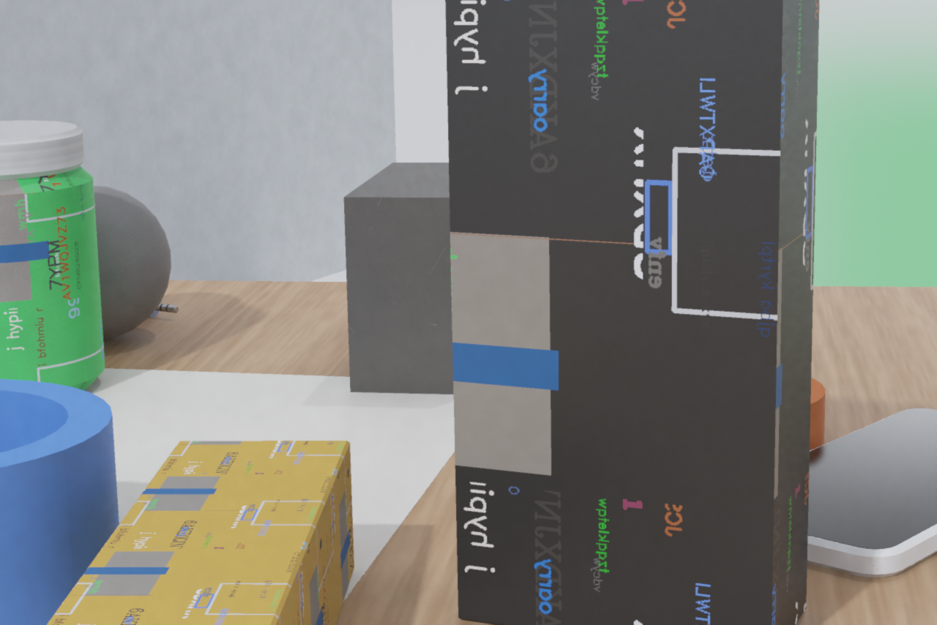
The block at pixel (x=400, y=281) sits 697 mm from the camera.
The range from the camera to the phone at pixel (x=875, y=497) is 549 mm.
Weighing the surface at (x=473, y=135) against the surface at (x=286, y=125) for camera distance, the nearer is the surface at (x=473, y=135).
By my estimate, the surface at (x=438, y=165) is 771 mm from the camera.
The range from the camera to the surface at (x=248, y=487) is 472 mm.
The range from the camera to the surface at (x=222, y=72) is 5153 mm.
